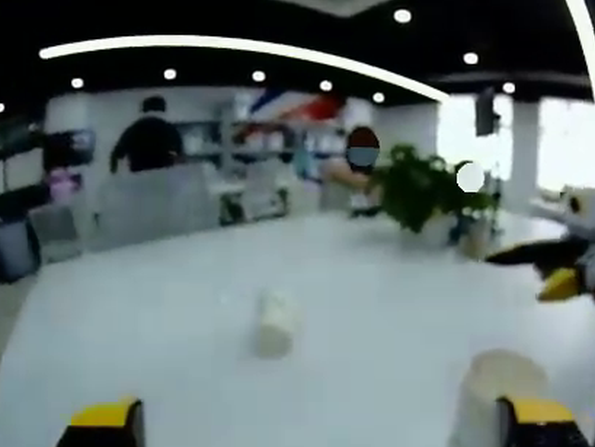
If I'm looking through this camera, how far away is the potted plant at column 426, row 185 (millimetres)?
It's about 754 millimetres away.
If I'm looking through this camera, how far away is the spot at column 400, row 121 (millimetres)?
It's about 6465 millimetres away.
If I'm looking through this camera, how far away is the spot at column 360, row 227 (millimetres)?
It's about 1143 millimetres away.
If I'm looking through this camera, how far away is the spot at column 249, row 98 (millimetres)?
It's about 5475 millimetres away.
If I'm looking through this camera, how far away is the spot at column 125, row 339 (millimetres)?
It's about 411 millimetres away.
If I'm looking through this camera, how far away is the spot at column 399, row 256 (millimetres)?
It's about 793 millimetres away.
